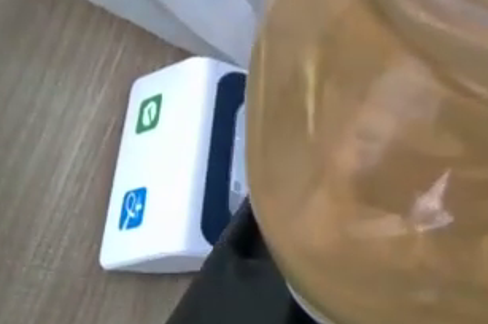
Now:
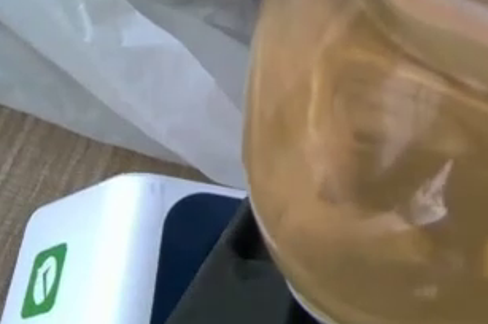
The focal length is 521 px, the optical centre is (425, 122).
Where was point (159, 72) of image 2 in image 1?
[220, 0]
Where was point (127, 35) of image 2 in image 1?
out of view
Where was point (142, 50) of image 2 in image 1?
out of view
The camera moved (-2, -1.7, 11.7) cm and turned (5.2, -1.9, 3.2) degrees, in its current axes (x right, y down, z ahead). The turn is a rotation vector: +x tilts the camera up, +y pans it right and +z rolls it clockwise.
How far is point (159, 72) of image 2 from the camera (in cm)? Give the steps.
Match in image 1: (220, 0)
Lens distortion: small
Without the rotation = (220, 0) rotated by (-5.2, 1.9, -3.2) degrees = (238, 61)
Shift in x = 238 - 159 = 79 px
Pixels from centre = 238 - 425 = -187 px
Depth = (focal length * move right - pixels from centre * move ahead) / shift = (521 * (-2) - (-187) * 11.7) / 79 = (-1042 - (-2187.9)) / 79 = 1145.9 / 79 = 14.5 cm
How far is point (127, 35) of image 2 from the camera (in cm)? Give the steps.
Match in image 1: out of view, so can't triangulate
Depth by eye ~ 14.6 cm
